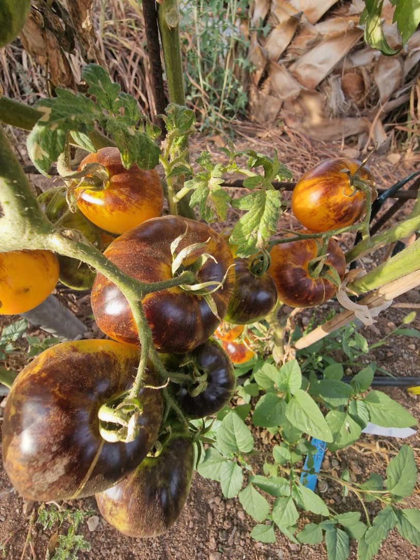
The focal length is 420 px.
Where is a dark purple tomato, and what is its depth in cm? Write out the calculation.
Position in the image: (169, 304)
Edges: (116, 338), (214, 231)
Span in the image = sqrt((214 - 116)^2 + (338 - 231)^2) = 145 px
Physical span: about 8.4 cm
Distance from the camera = focal length * physical span / span in the image = 420 * 8.4 / 145 = 24.3 cm
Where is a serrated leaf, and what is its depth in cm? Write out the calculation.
Position in the image: (256, 221)
Edges: (241, 256), (269, 190)
Span in the image = sqrt((269 - 241)^2 + (256 - 190)^2) = 72 px
Physical span: about 4.6 cm
Distance from the camera = focal length * physical span / span in the image = 420 * 4.6 / 72 = 26.8 cm
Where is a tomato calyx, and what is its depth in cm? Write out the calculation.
Position in the image: (120, 419)
Edges: (109, 441), (128, 393)
Span in the image = sqrt((128 - 109)^2 + (441 - 393)^2) = 52 px
Physical span: about 2.4 cm
Distance from the camera = focal length * physical span / span in the image = 420 * 2.4 / 52 = 19.4 cm
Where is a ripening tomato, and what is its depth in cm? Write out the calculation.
Position in the image: (72, 420)
Edges: (24, 497), (122, 344)
Span in the image = sqrt((122 - 24)^2 + (497 - 344)^2) = 182 px
Physical span: about 8.8 cm
Distance from the camera = focal length * physical span / span in the image = 420 * 8.8 / 182 = 20.3 cm
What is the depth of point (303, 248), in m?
0.36
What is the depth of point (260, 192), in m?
0.27
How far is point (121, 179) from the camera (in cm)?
27.6
